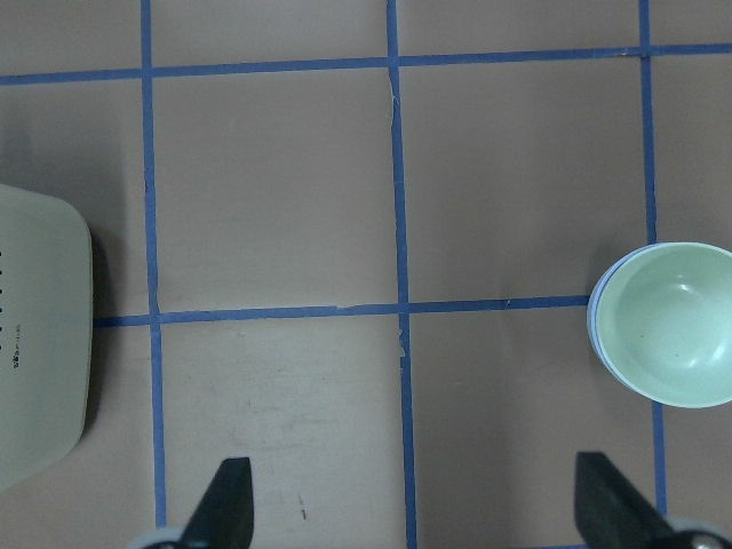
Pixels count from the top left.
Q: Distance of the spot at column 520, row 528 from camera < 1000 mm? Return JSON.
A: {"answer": true}
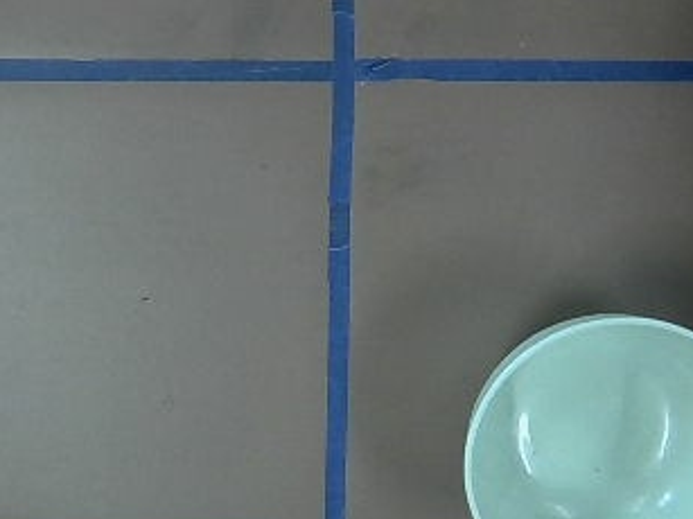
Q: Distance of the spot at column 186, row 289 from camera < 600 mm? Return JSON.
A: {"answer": true}
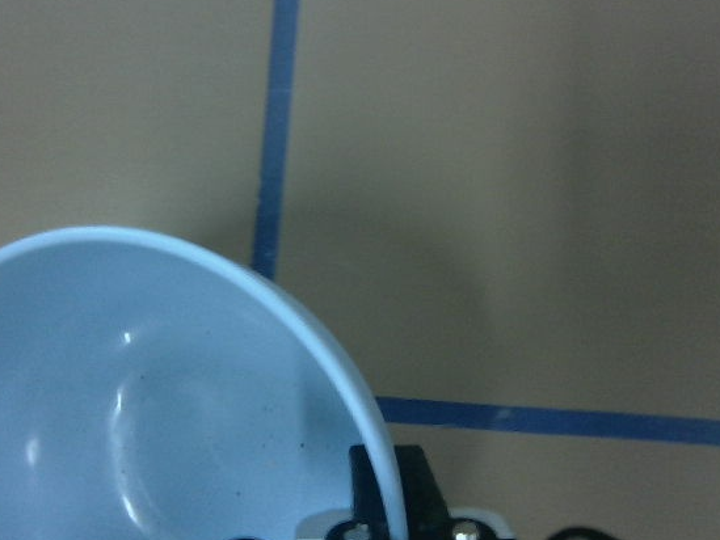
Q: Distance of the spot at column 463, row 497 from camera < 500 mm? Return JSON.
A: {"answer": true}
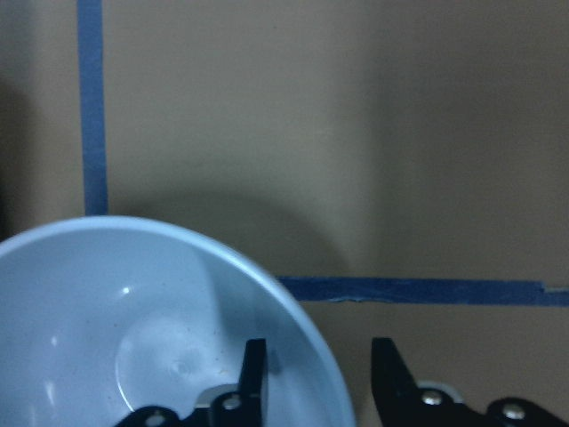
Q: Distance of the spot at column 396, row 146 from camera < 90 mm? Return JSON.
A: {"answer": false}
